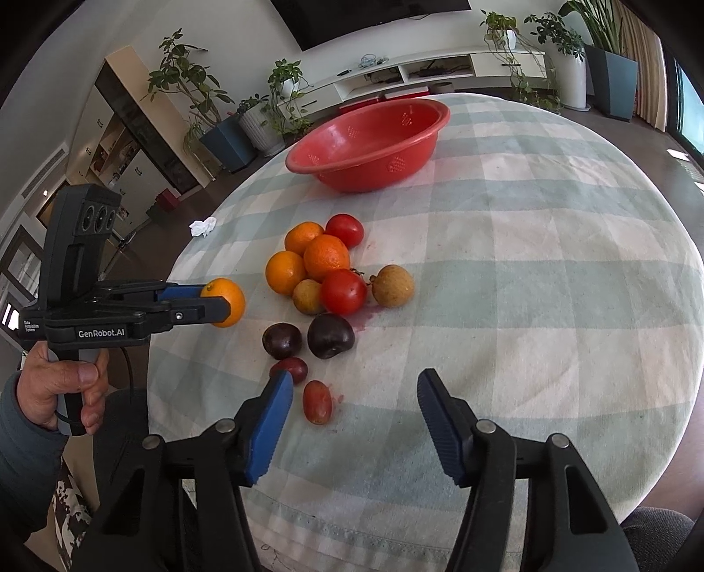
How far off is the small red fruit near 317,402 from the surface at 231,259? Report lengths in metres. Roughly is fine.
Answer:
The vector from the surface at 231,259 to the small red fruit near 317,402 has a length of 0.23 metres.
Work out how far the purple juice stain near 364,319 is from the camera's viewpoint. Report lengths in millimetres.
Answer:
Seen from the camera, the purple juice stain near 364,319 lies at a depth of 187 millimetres.
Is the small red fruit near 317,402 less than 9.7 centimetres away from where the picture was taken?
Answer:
no
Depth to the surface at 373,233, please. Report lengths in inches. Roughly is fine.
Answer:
The surface at 373,233 sits 9 inches from the camera.
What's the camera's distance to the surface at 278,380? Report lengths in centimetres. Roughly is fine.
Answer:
The surface at 278,380 lies at roughly 10 centimetres from the camera.
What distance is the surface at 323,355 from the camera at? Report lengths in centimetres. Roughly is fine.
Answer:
Measured from the camera, the surface at 323,355 is 17 centimetres away.
